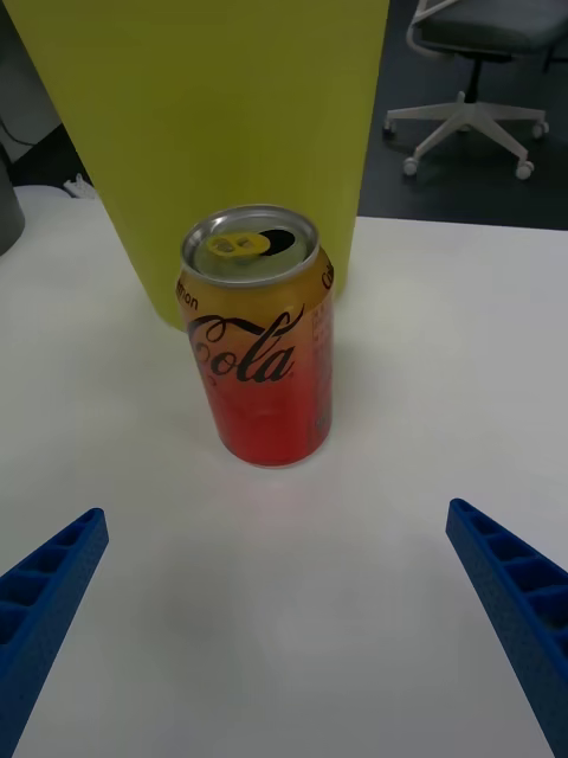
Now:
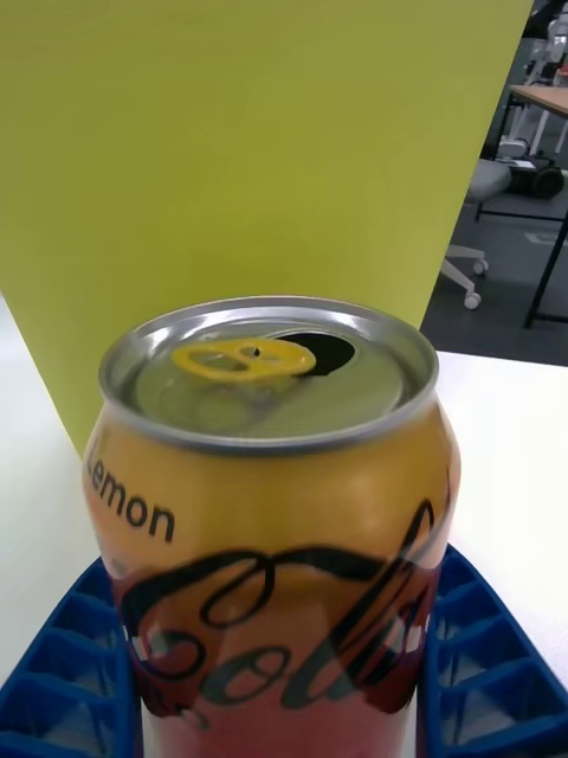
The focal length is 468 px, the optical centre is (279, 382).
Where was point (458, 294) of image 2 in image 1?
[510, 163]
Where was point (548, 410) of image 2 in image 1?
[482, 261]
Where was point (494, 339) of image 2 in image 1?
[543, 211]
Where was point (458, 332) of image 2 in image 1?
[505, 206]
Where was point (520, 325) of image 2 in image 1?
out of view
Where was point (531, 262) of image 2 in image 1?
out of view
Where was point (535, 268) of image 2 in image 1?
out of view
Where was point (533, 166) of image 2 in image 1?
out of view
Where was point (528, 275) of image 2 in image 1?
out of view
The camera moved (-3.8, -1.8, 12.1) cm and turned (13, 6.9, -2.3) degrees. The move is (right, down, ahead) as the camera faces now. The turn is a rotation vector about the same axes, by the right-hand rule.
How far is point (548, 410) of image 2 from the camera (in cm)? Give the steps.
Match in image 1: (482, 261)
Lens distortion: small
Without the rotation = (482, 261) rotated by (-13, -6.9, 2.3) degrees = (415, 379)
Disparity in x = 415 − 548 = -133 px
Pixels from centre = 415 − 279 = 136 px
Depth = (focal length × move right − pixels from centre × move ahead) / disparity = (468 × (-3.8) − 136 × 12.1) / (-133) = (-1778.4 − 1645.6) / (-133) = -3424 / (-133) = 25.7 cm
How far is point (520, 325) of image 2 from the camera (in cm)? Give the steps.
Match in image 1: out of view, so can't triangulate
Estimated depth ≈ 166.4 cm
